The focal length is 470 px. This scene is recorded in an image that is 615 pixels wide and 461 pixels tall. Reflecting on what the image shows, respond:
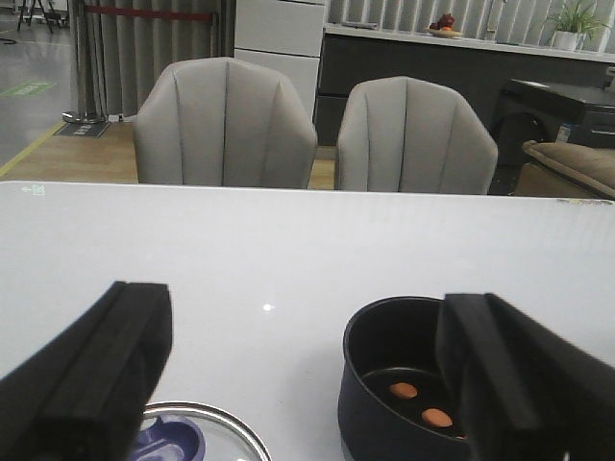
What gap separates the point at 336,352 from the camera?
506 millimetres

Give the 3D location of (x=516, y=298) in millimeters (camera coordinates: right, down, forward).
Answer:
(285, 122, 650)

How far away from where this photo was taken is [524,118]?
2.12 meters

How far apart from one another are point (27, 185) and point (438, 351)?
0.86m

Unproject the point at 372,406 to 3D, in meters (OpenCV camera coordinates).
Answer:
(0.046, 0.142, 0.341)

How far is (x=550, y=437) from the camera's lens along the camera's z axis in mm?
73

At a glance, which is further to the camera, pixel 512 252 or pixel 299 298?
pixel 512 252

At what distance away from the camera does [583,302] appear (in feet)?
2.17

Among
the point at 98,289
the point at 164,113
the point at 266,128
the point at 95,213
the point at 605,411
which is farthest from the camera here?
the point at 266,128

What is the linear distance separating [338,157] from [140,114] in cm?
50.9

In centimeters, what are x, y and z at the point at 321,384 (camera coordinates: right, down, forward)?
(1.3, 17.1, 46.1)

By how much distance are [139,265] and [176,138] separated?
26.59 inches

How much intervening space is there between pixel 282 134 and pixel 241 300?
2.509 ft

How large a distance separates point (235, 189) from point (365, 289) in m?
0.36

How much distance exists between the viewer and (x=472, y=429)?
88 millimetres

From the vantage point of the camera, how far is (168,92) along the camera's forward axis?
3.955 ft

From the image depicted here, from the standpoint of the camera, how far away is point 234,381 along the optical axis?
45.5 centimetres

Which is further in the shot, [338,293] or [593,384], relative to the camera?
[338,293]

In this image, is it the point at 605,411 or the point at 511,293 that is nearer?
the point at 605,411

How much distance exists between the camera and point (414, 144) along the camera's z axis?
1388 millimetres

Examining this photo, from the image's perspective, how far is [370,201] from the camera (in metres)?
0.91

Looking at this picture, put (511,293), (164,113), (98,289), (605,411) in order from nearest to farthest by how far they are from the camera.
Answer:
(605,411) < (98,289) < (511,293) < (164,113)

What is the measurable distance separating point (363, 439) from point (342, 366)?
0.13m
